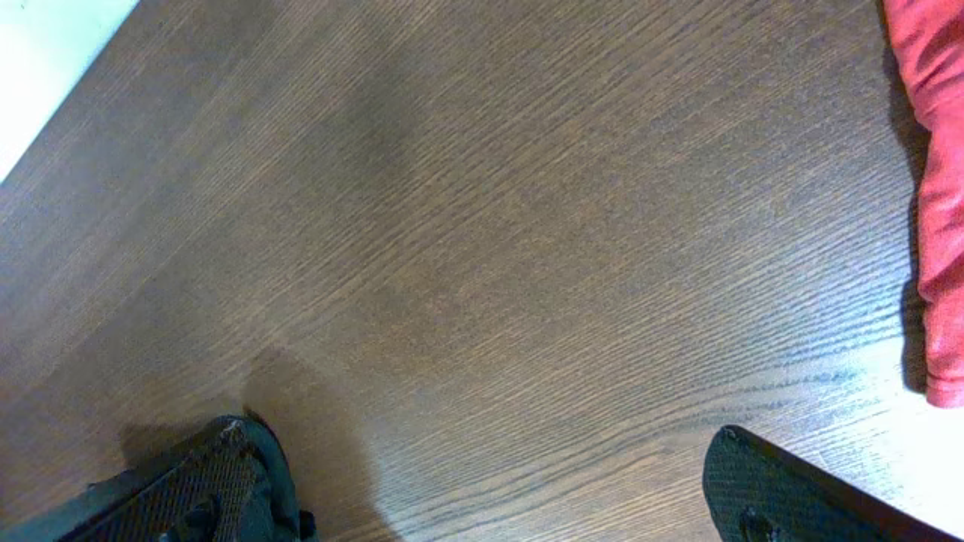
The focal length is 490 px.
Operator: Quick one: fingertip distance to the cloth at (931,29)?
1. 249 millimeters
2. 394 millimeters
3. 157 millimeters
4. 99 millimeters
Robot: 1.
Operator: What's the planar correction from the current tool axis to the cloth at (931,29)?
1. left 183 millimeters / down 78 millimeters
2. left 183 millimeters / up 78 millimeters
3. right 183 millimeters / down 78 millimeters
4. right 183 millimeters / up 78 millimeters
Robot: 4.
